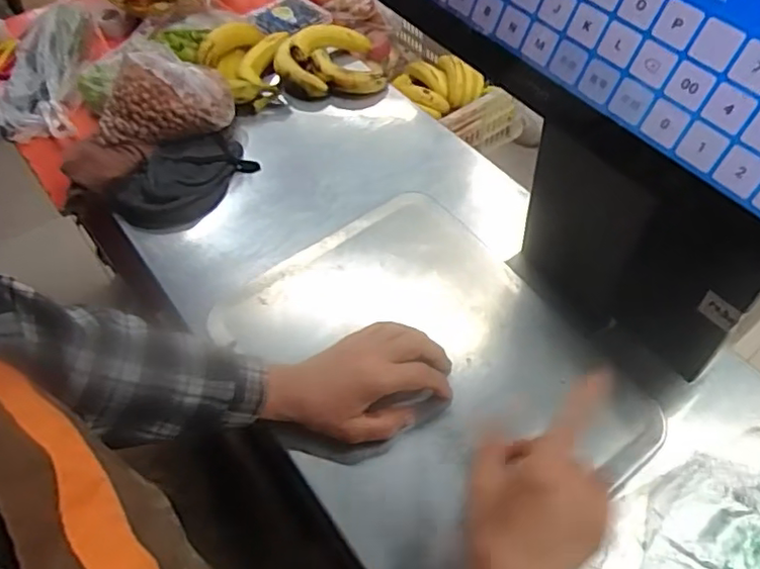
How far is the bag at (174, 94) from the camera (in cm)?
85.4
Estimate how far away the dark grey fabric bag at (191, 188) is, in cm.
83.3
